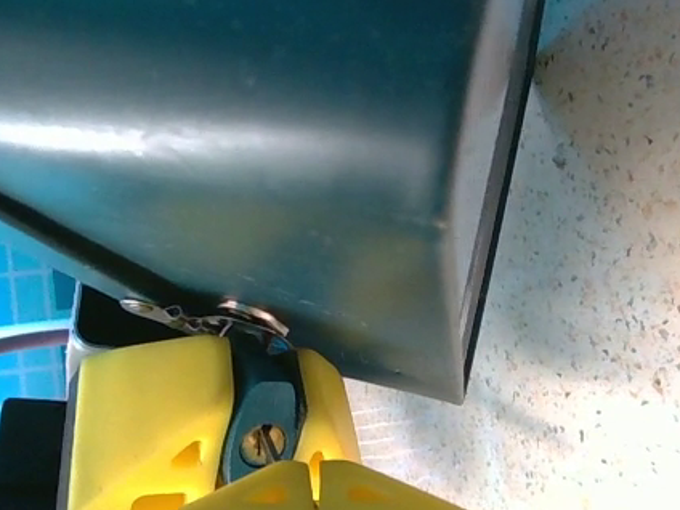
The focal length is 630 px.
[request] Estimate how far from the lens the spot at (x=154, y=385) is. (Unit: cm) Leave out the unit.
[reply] 11.1
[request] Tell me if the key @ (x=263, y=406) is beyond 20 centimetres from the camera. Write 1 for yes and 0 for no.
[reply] 0
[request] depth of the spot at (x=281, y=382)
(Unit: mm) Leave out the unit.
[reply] 106
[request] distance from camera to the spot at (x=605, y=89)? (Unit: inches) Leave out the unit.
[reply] 7.4
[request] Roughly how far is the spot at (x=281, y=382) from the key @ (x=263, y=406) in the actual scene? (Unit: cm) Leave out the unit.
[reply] 0.5
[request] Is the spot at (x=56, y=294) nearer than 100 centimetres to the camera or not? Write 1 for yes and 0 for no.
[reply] 1
